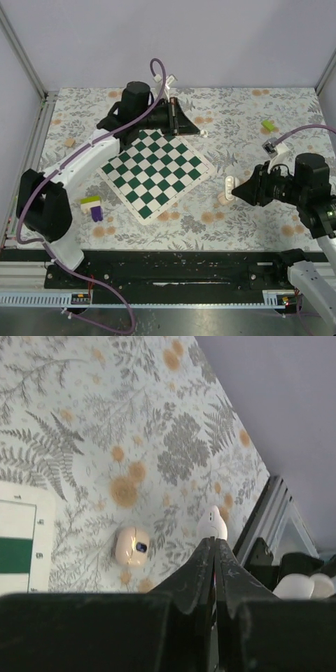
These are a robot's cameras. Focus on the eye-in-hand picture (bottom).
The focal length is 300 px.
Operator: Point [334, 430] — depth in mm?
Robot: 621
Operator: From where this photo was taken, how far away is point [262, 397] in mm?
Robot: 660
Operator: What's the straight distance from point [121, 497] over to the tiny white earbud located at [213, 524] in mm?
Robot: 306
Operator: Estimate depth: the tiny white earbud located at [213, 524]. (Unit: mm)
Robot: 146
Operator: Tell me the distance from the viewpoint to point [120, 575]. (Unit: mm)
Robot: 416
Operator: Which is closer to the camera if you compare point [121, 497] and point [174, 593]?
Robot: point [174, 593]
Operator: Give me the range from the camera to point [228, 437]. (Unit: mm)
Robot: 643
Operator: Could you tell me how far apart point [120, 575] and point [329, 354] really are in mm?
Robot: 549
